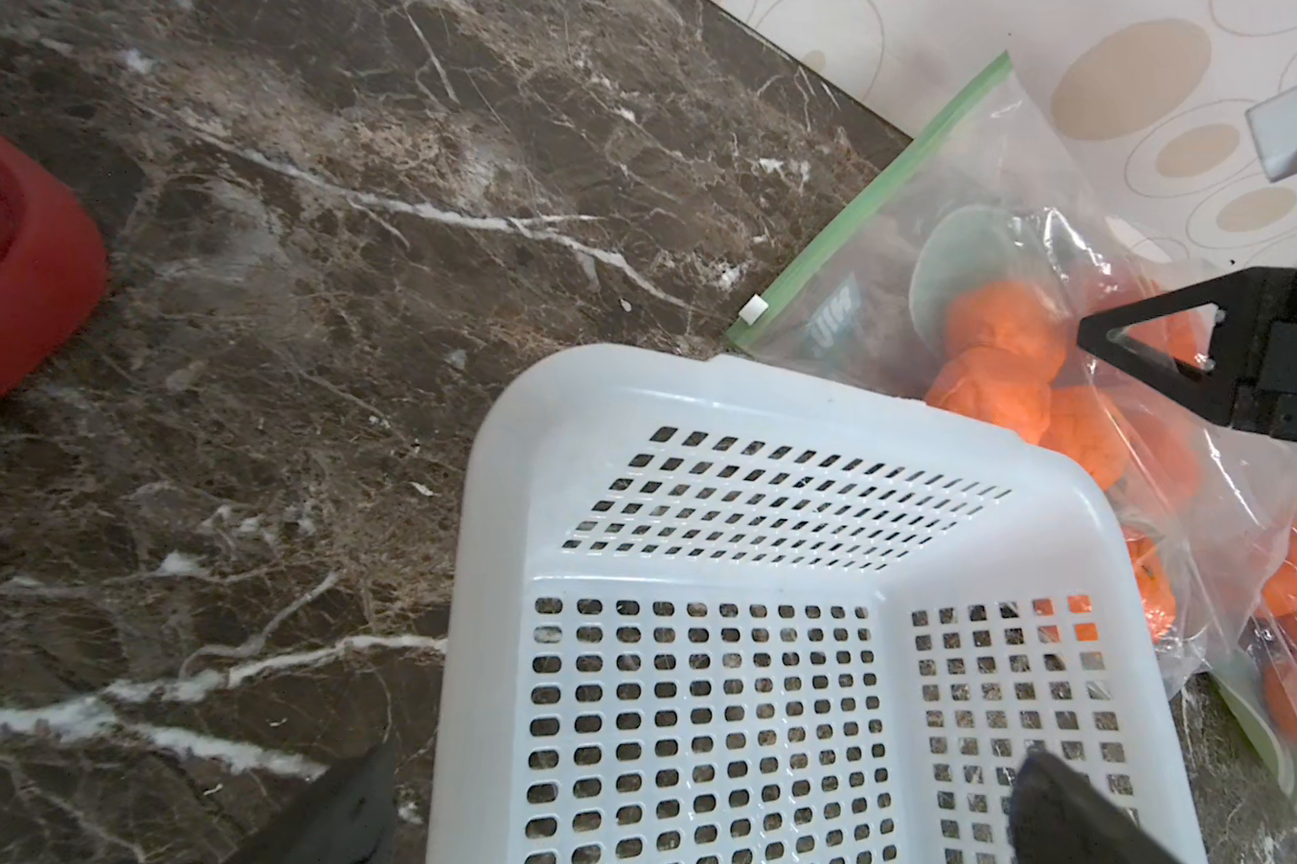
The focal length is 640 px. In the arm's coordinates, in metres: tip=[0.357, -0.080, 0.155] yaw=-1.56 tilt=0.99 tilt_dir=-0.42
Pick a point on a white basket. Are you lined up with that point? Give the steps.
White basket: at (792, 601)
Where the gripper would land if it went straight down: (452, 749)
Error right in the image ≈ 0.140 m
Error up in the image ≈ 0.053 m
Image right, in the arm's axes = (cos(yaw), sin(yaw)) = (cos(-1.56), sin(-1.56)) = (0.011, -1.000)
Image up, in the arm's axes = (-sin(yaw), cos(yaw)) = (1.000, 0.011)
Move = error right · image right + error up · image up = 0.140 · (0.011, -1.000) + 0.053 · (1.000, 0.011) = (0.055, -0.139) m
New position = tip + move = (0.357, -0.080) + (0.055, -0.139) = (0.412, -0.219) m
Distance to move = √(0.055² + (-0.139)²) = 0.149 m
Lined up (within 0.02 m)? 0.149 ≥ 0.02, so no
